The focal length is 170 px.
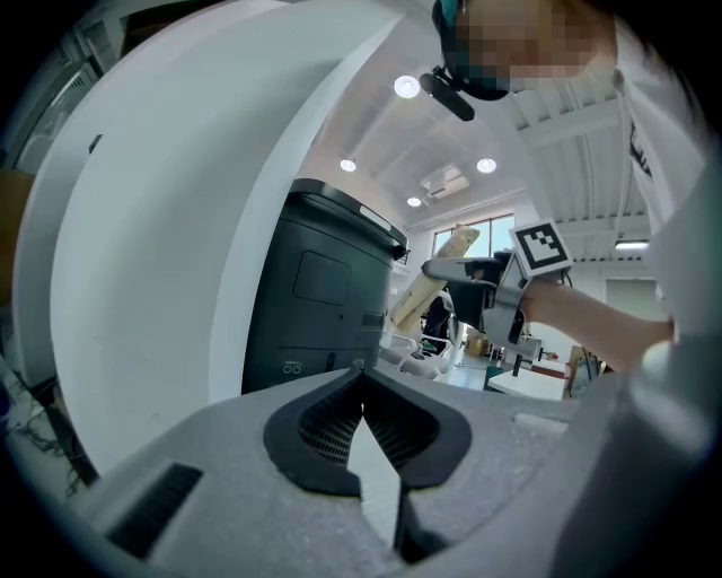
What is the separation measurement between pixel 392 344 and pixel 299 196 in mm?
1118

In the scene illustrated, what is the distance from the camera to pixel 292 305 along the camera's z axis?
0.408 meters

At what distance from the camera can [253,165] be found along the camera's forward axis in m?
0.110

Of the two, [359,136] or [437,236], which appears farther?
[437,236]

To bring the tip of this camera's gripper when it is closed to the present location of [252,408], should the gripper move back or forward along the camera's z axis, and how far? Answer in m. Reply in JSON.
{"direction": "back", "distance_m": 0.055}

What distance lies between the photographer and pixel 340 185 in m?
5.196

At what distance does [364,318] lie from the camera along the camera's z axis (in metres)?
0.567

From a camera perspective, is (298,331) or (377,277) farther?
(377,277)

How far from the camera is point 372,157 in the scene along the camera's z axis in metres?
4.621

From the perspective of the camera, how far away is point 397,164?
464.0cm

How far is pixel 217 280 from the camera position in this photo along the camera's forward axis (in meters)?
0.105

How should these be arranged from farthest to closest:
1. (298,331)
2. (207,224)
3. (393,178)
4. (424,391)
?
(393,178) → (298,331) → (207,224) → (424,391)

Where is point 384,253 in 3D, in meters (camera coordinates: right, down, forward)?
(0.085, -0.114, 0.615)

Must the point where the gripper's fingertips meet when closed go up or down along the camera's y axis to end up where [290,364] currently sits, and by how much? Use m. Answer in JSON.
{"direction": "down", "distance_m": 0.157}

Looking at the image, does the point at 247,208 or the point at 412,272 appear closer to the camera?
the point at 247,208

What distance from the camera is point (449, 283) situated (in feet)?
0.804

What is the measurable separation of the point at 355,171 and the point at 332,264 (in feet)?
20.470

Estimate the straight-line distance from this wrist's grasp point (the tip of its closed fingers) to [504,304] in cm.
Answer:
17.4

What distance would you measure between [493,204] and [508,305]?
6231 mm

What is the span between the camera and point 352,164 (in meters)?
4.729

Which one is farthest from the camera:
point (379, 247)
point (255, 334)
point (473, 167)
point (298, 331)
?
point (473, 167)

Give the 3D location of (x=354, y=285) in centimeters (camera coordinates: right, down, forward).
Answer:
(-1.9, 0.2, 52.7)

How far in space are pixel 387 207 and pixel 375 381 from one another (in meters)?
6.896

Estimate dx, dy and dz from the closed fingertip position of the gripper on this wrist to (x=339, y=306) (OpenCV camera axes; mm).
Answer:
(-72, 11, 382)

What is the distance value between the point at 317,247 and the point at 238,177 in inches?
13.26

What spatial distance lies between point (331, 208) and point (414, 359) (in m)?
1.075

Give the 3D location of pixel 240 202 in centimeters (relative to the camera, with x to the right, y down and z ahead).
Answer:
(-9.4, -6.4, 11.0)
